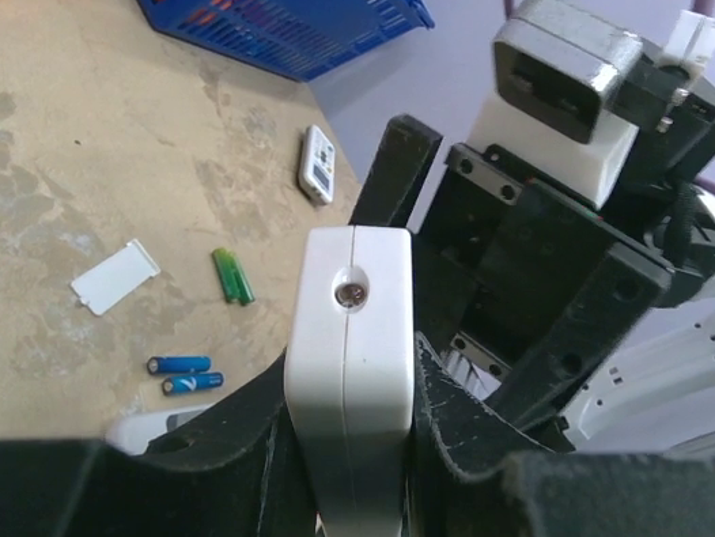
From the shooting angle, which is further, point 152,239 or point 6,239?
point 152,239

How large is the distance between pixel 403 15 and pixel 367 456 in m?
0.671

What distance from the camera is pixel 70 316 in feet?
0.958

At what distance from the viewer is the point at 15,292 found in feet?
0.891

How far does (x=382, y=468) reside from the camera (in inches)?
3.78

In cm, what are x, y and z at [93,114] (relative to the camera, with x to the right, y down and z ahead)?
(-18.3, -10.7, 37.5)

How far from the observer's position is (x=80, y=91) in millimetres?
374

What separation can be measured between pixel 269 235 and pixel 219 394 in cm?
19.0

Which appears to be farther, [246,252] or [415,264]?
[246,252]

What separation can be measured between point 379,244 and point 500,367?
159mm

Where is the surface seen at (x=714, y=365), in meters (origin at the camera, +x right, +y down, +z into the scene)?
(0.317, 0.086, 0.448)

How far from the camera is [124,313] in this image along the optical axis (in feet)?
1.062

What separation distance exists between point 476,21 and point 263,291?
55.4 cm

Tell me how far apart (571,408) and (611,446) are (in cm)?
35.7

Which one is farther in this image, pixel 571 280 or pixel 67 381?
pixel 67 381

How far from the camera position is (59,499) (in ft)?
0.109

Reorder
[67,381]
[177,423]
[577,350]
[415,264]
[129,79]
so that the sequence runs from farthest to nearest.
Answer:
[129,79] > [177,423] > [67,381] > [415,264] > [577,350]

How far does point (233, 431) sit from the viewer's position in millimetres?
80

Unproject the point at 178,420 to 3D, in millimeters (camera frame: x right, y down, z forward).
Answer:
(-98, 84, 301)

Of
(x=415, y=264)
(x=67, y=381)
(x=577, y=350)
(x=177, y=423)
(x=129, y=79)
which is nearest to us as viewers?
(x=577, y=350)

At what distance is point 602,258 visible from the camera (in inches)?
6.92

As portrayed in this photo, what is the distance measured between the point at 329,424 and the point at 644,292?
130 mm

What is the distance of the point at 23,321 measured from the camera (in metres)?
0.269
